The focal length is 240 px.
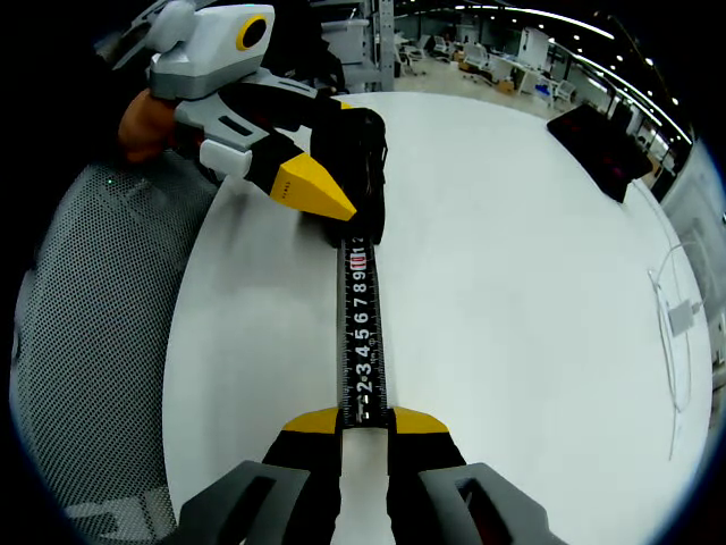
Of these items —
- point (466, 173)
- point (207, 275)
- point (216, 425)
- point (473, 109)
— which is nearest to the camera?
point (216, 425)

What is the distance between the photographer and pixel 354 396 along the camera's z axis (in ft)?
0.360

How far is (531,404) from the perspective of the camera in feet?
0.379

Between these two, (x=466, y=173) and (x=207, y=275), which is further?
(x=466, y=173)

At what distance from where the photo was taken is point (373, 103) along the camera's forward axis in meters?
0.330

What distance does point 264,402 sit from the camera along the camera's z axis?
12.8 centimetres

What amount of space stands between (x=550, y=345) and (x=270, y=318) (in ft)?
0.648

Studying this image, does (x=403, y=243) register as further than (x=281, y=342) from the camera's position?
Yes

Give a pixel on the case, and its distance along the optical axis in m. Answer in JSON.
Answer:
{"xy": [354, 170], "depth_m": 0.147}

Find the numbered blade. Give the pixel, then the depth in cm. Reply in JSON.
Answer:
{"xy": [361, 342], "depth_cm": 12.3}

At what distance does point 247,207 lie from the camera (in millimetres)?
201

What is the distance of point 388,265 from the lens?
0.539ft

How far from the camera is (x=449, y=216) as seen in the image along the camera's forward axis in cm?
18.1

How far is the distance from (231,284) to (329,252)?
0.080 m

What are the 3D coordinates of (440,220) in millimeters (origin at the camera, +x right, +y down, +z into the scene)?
(60, -54, 179)

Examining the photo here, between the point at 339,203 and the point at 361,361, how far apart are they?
8.8cm

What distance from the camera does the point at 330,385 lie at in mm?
132

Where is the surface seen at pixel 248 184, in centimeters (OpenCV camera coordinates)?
(-12.4, -11.1, 21.8)

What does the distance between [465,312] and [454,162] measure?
0.161 m
